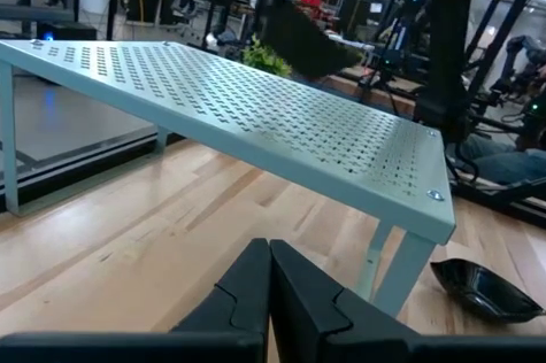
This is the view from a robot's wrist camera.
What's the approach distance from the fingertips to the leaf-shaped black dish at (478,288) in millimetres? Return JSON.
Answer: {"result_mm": 234}
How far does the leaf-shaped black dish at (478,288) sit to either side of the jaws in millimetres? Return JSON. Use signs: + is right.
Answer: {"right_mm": 239}
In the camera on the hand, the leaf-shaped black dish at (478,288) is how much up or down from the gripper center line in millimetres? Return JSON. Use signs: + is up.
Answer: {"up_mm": -169}
